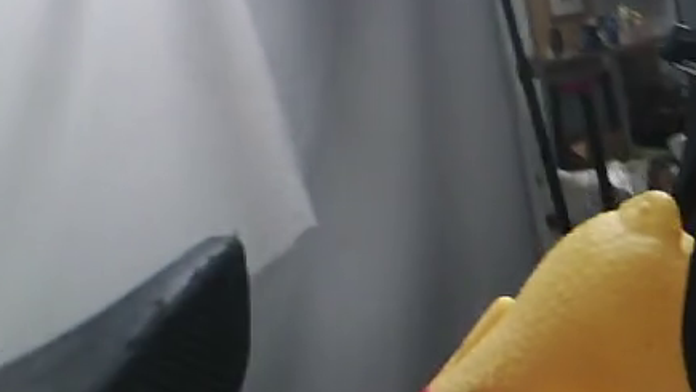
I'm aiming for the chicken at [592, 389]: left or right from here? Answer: right
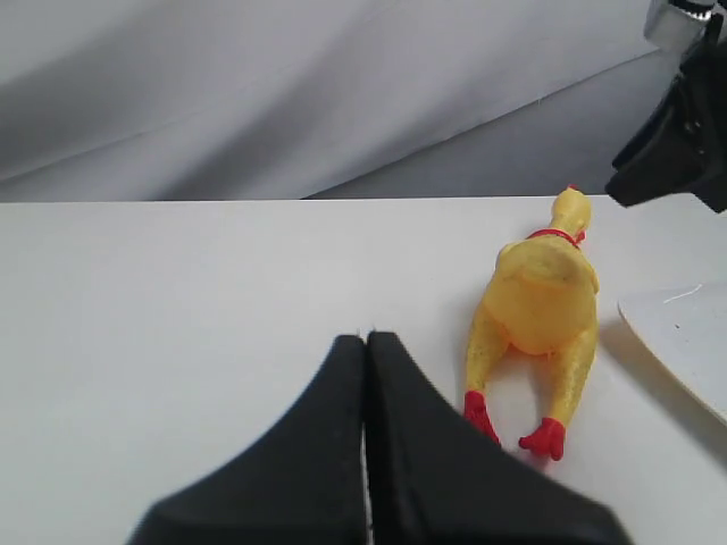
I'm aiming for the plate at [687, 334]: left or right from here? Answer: right
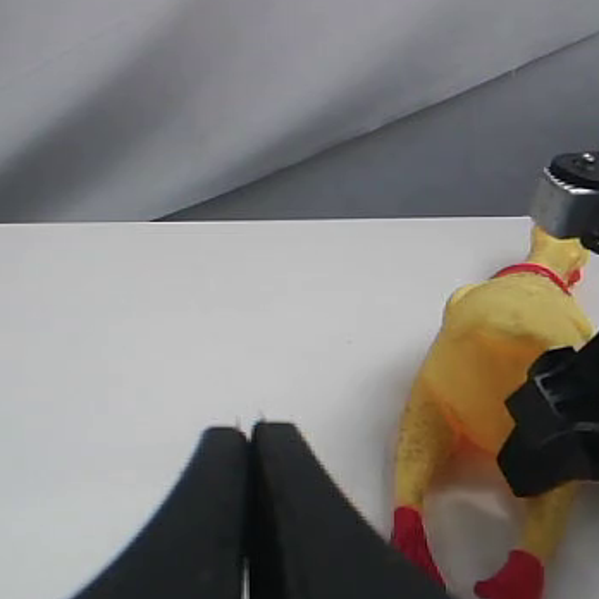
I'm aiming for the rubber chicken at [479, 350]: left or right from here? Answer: right
